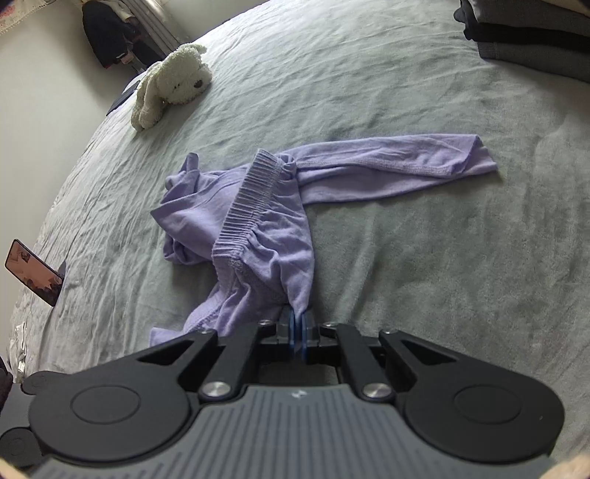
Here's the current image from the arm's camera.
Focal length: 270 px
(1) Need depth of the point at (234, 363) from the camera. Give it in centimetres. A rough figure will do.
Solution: 7
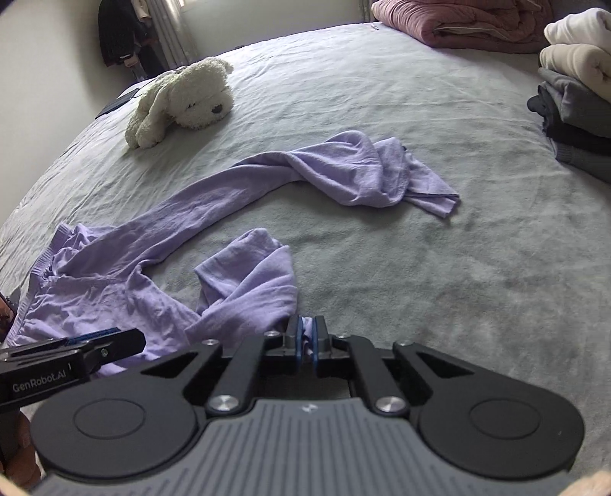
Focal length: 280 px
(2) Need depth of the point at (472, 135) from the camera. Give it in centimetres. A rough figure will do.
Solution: 28
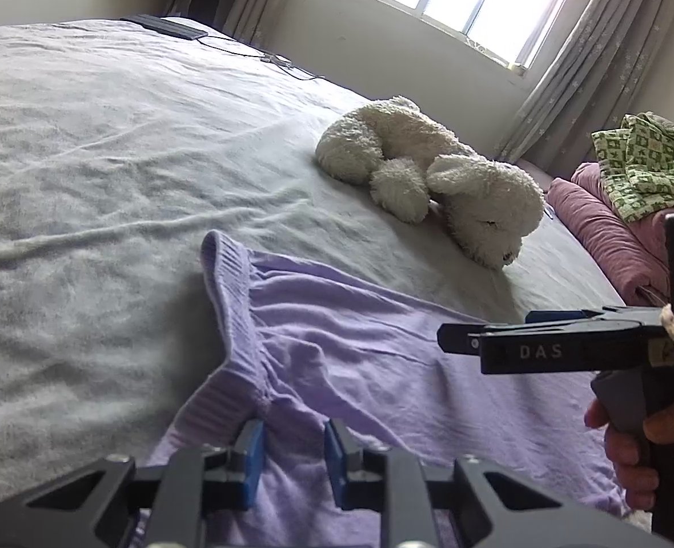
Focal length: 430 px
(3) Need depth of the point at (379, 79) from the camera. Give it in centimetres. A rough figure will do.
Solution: 225
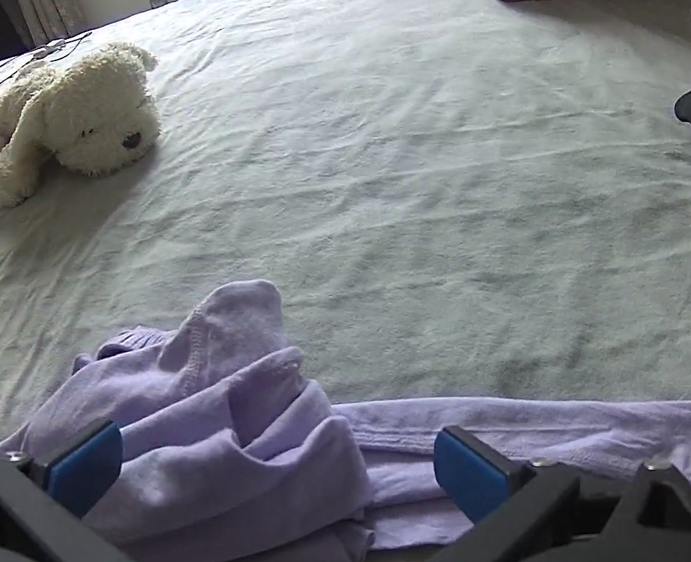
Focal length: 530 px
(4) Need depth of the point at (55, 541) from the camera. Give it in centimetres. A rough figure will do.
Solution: 6
